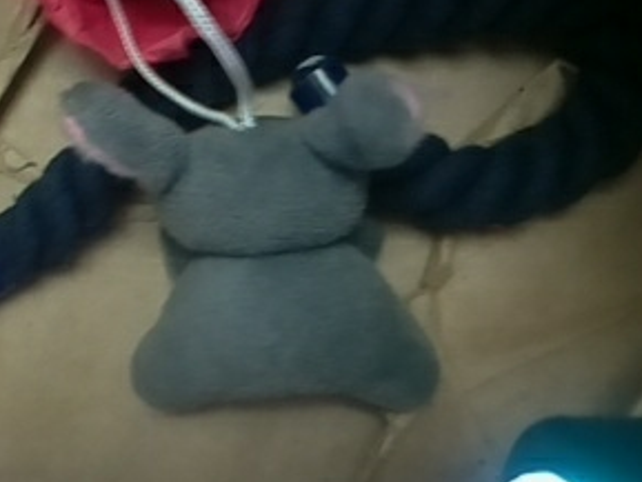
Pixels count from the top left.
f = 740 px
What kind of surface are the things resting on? A creased brown surface, like cardboard
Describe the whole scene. A gray plush animal with pink-edged ears and a white cord at its head lies flat in the middle of the view. A thick dark blue rope curves behind it, with something red or pink at the top left. A dark object with a bright glow is partly visible at the bottom right corner.
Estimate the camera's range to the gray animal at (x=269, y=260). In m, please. 0.133 m
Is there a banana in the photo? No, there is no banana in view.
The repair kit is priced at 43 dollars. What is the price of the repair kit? 43 dollars
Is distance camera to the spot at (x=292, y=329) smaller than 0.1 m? No
